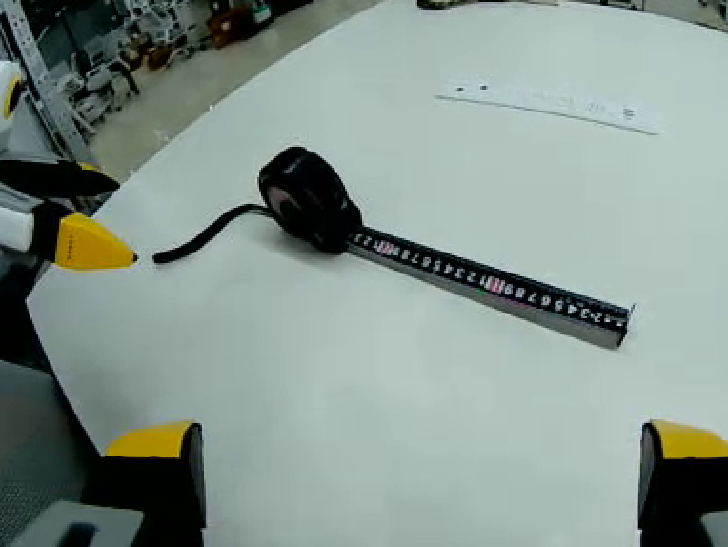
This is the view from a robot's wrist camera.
**Question:** If I'm looking through this camera, how far away is the point at [393, 172]?
1. 41.8 cm
2. 23.3 cm
**Answer:** 1

**Question:** Need the closer of the point at [505, 303] and the point at [321, 153] to the camera.
1. the point at [321, 153]
2. the point at [505, 303]
**Answer:** 2

**Question:** Find the distance between the point at [723, 222] and the camera.
1. 26.4 cm
2. 40.6 cm
3. 17.2 cm
**Answer:** 1

**Question:** What distance separates the point at [652, 496] from the camera?
1. 6.5 cm
2. 4.3 cm
**Answer:** 1

